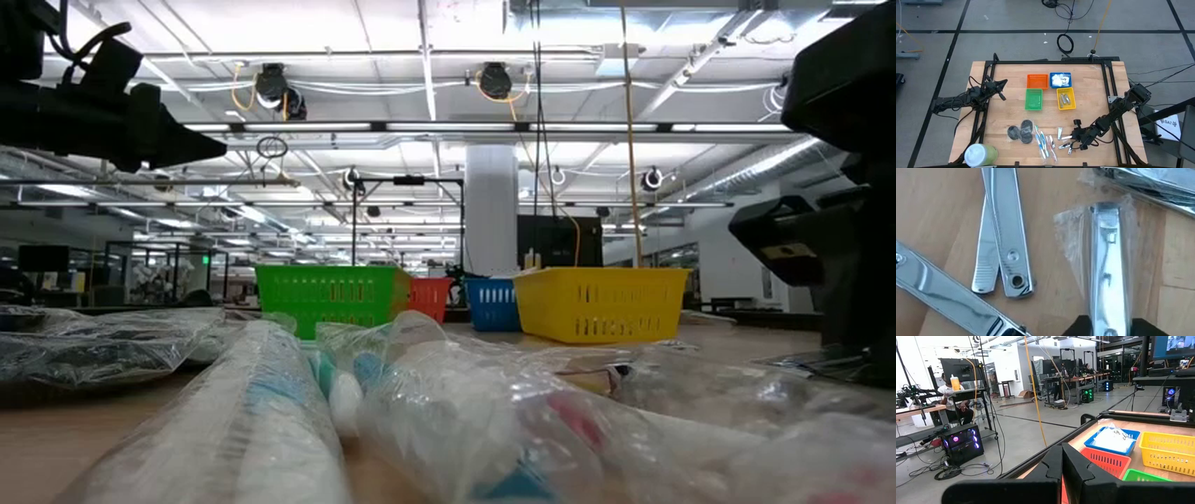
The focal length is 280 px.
Estimate the camera's range to the spot at pixel <945, 199>. Round it.
0.14 m
Camera-to-spot at pixel <1155, 170> range? Round it.
0.12 m
What's the camera's distance to the spot at pixel <928, 314>? Round it.
0.11 m
Less than 0.2 m from the camera: is that where the clipper at pixel <1109, 279> is?
yes
How much extra depth does the spot at pixel <959, 170> have over the spot at pixel <1156, 258>? Round it.
0.03 m
What depth would a depth sensor at the camera report for the spot at pixel <1055, 258>? Round it.
0.12 m
